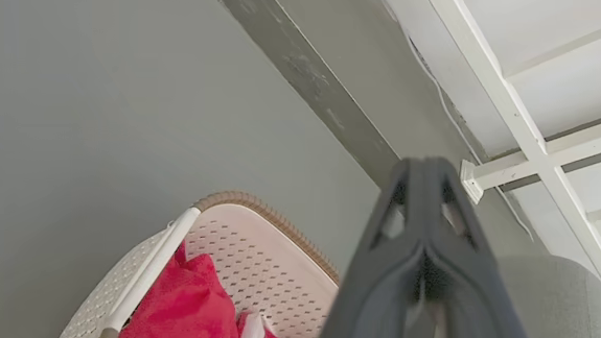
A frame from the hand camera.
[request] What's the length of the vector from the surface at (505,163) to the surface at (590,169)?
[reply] Approximately 30.8 cm.
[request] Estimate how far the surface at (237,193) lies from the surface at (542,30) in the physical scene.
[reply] Approximately 80.8 cm.
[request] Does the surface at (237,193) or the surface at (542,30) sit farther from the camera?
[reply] The surface at (542,30).
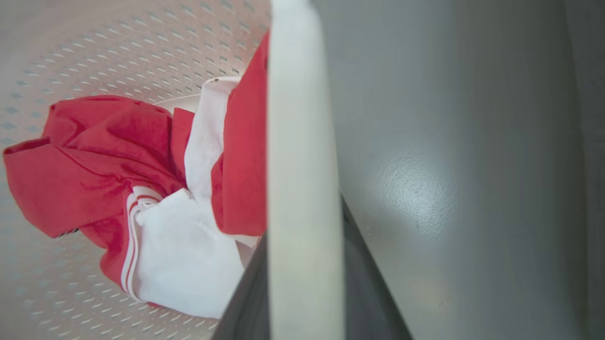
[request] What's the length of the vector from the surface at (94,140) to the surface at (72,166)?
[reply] Approximately 2.7 cm.
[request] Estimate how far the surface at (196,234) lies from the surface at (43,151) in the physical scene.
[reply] Approximately 13.5 cm.
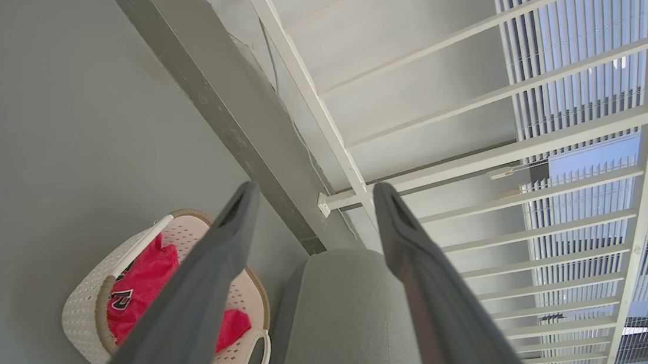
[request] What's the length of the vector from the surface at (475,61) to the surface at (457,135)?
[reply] Approximately 26.4 cm.
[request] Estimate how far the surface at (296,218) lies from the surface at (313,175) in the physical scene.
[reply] Approximately 23.4 cm.
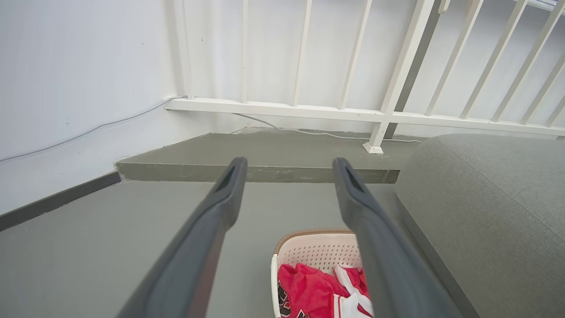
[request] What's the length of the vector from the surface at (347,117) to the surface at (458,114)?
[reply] Approximately 61.0 cm.
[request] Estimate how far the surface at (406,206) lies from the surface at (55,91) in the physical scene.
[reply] Approximately 99.5 cm.
